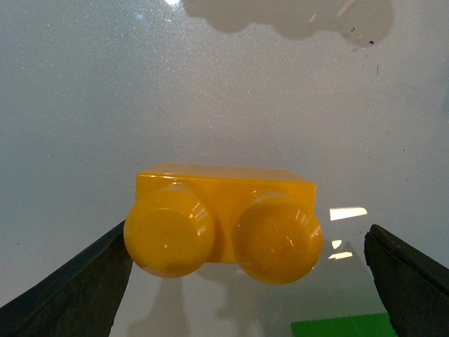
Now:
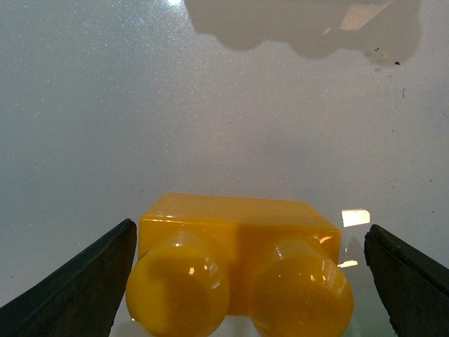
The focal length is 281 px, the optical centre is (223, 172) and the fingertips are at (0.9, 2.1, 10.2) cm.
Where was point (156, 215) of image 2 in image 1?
[151, 172]
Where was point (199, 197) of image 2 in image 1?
[192, 166]
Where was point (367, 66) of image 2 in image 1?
[345, 46]
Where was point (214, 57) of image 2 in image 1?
[204, 39]
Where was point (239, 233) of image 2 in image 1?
[224, 186]
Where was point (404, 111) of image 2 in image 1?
[379, 87]
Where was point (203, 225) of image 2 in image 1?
[193, 180]
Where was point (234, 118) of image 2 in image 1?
[224, 94]
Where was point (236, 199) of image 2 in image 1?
[226, 168]
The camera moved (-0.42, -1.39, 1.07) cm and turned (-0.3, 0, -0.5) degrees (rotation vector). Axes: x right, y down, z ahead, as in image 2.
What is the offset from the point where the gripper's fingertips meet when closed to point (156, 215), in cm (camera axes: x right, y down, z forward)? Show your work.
Same point in image 1: (151, 172)
Lens distortion: small
Corrected for the turn = (151, 172) rotated by (0.3, 0, 0.5) degrees = (151, 170)
Disparity in y = 170 − 215 = -45 px
Pixels from centre = 170 − 172 = -2 px
Depth = (focal length × move down − pixels from centre × move ahead) ÷ disparity = (281 × (-1.39) − (-2) × 1.07) ÷ (-45) = (-390.59 − (-2.14)) ÷ (-45) = -388.45 ÷ (-45) = 8.6 cm
Right of the camera = (x − centre x) × depth ÷ focal length = (156 − 223) × 8.6 ÷ 281 = -2.1 cm
Down from the camera = (y − centre y) × depth ÷ focal length = (215 − 172) × 8.6 ÷ 281 = 1.3 cm
From the fingertips = (right, down, depth) − fingertips = (-2.1, 1.3, 8.6) − (0.9, 2.1, 10.2) = (-3.0, -0.8, -1.6) cm
Between the fingers? maybe
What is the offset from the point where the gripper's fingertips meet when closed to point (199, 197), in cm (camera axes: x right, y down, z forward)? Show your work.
Same point in image 1: (192, 166)
Lens distortion: small
Corrected for the turn = (192, 166) rotated by (0.3, 0, 0.5) degrees = (192, 164)
Disparity in y = 164 − 197 = -33 px
Pixels from centre = 164 − 172 = -8 px
Depth = (focal length × move down − pixels from centre × move ahead) ÷ disparity = (281 × (-1.39) − (-8) × 1.07) ÷ (-33) = (-390.59 − (-8.56)) ÷ (-33) = -382.03 ÷ (-33) = 11.6 cm
Right of the camera = (x − centre x) × depth ÷ focal length = (199 − 223) × 11.6 ÷ 281 = -1.0 cm
Down from the camera = (y − centre y) × depth ÷ focal length = (197 − 172) × 11.6 ÷ 281 = 1.0 cm
From the fingertips = (right, down, depth) − fingertips = (-1.0, 1.0, 11.6) − (0.9, 2.1, 10.2) = (-1.9, -1.1, 1.4) cm
Between the fingers? no
